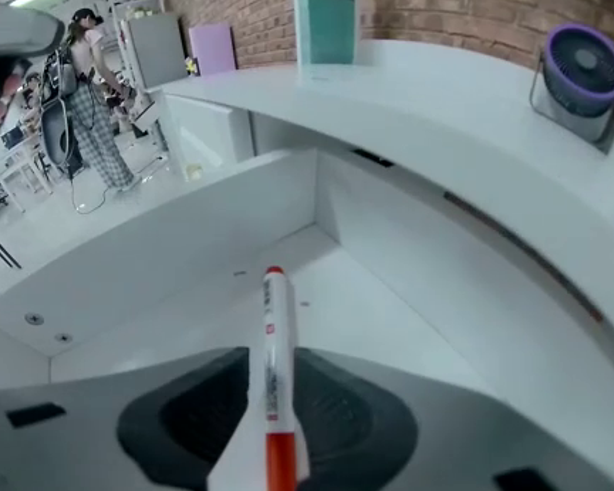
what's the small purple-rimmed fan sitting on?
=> the white tabletop
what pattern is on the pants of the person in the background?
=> plaid / checked
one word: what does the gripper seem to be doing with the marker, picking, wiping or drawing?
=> picking
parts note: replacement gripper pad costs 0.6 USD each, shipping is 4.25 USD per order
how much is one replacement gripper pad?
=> One replacement gripper pad costs 0.6 USD.
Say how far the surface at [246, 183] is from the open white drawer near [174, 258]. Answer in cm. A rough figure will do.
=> 7 cm
